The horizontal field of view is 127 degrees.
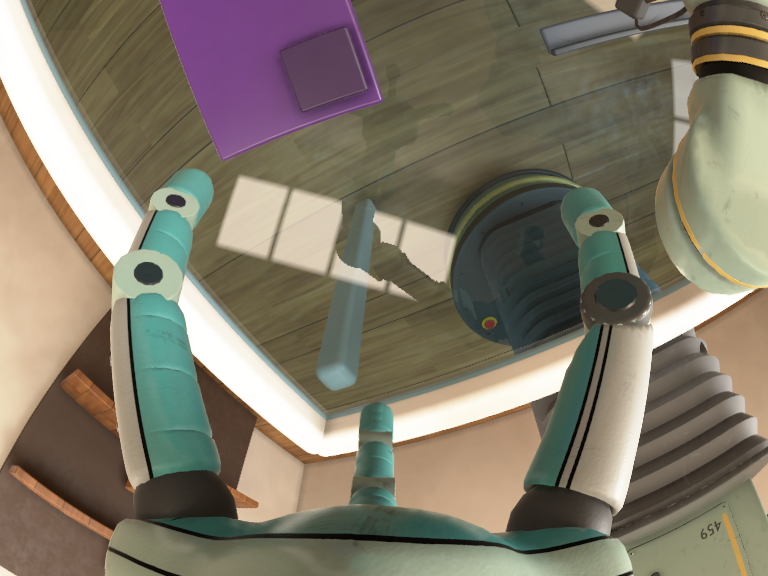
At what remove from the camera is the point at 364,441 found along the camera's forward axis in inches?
6.07

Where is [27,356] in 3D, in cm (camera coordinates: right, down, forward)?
(-135.0, 25.9, 78.6)

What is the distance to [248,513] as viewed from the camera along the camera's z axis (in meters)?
1.484

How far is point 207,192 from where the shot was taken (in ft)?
0.347

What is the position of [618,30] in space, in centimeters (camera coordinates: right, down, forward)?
(19.8, -21.7, 18.5)

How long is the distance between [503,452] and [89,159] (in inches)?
73.44

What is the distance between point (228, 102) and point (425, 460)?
1.898 meters

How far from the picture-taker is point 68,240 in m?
1.105

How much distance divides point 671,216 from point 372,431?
0.579 ft

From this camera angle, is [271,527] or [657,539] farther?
[657,539]

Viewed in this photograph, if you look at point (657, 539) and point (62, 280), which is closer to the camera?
point (657, 539)

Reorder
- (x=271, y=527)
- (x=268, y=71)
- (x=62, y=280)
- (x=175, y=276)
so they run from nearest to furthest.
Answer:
(x=271, y=527), (x=175, y=276), (x=268, y=71), (x=62, y=280)

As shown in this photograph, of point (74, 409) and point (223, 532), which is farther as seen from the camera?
point (74, 409)

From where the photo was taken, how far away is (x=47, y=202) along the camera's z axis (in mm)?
1014

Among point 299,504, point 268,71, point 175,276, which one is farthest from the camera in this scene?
point 299,504

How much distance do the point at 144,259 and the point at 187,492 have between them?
5.3 centimetres

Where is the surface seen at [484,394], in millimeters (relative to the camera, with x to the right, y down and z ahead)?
(126, 133, 405)

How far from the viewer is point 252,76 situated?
22.5 centimetres

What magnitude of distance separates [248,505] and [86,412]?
0.789 m

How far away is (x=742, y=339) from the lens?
1.129 m

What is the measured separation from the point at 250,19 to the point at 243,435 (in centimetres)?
186.2

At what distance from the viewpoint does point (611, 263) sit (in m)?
0.074

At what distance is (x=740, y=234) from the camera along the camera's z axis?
0.076 m
